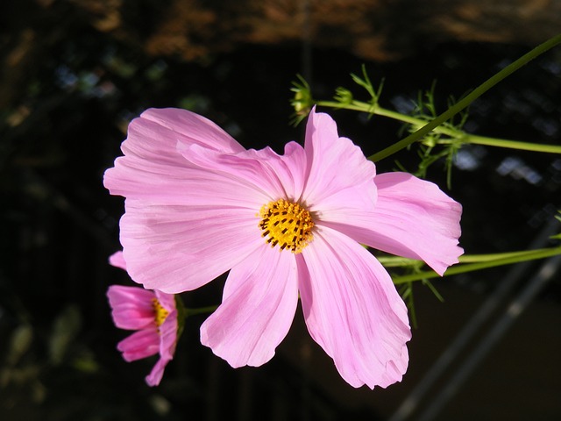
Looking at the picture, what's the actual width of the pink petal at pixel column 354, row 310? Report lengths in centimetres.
Approximately 1.9 centimetres.
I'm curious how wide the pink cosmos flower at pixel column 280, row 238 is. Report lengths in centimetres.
Approximately 7.0 centimetres.
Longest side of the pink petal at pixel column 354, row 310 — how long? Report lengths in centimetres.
Approximately 3.4 centimetres.
